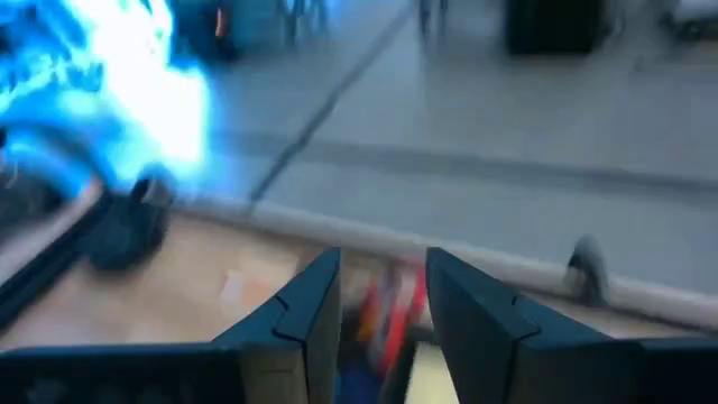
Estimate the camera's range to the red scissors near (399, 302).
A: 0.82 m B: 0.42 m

B

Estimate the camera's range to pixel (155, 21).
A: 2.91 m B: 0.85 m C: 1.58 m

A

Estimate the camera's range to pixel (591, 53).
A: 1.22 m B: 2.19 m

B

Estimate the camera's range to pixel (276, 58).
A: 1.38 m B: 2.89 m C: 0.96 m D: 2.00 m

B

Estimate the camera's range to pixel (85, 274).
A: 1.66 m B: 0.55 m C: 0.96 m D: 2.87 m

B

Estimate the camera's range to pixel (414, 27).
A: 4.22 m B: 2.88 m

B

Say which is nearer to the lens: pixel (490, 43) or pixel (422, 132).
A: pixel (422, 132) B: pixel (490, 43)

A

